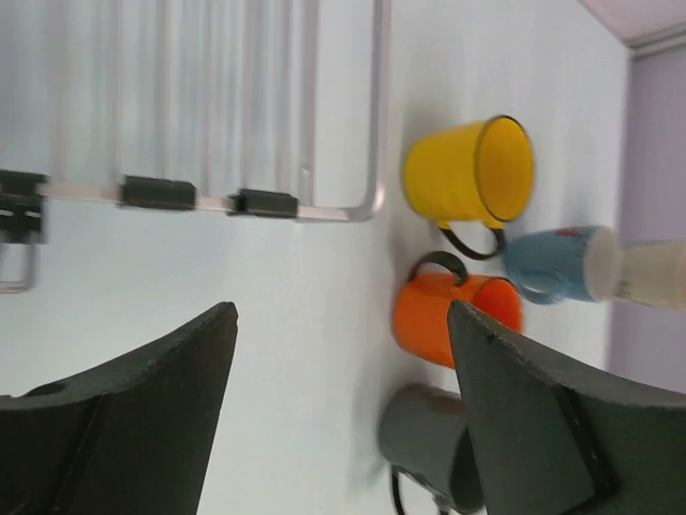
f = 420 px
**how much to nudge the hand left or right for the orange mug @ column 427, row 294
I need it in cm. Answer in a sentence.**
The off-center distance of the orange mug @ column 427, row 294 from the gripper centerline is 7.3 cm right.

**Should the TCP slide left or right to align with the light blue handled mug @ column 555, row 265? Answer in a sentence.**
With respect to the fingers, the light blue handled mug @ column 555, row 265 is located on the right.

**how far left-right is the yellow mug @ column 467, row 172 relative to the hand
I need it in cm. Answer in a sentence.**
The side offset from the fingertips to the yellow mug @ column 467, row 172 works out to 9.8 cm right.

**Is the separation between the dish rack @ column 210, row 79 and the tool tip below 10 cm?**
Nope

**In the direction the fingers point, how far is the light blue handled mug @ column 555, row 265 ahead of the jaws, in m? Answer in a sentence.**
The gripper's remaining advance to be level with the light blue handled mug @ column 555, row 265 is 0.193 m.

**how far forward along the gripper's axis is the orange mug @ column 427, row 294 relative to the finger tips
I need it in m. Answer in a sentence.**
The approach-axis offset between the TCP and the orange mug @ column 427, row 294 is 0.128 m.

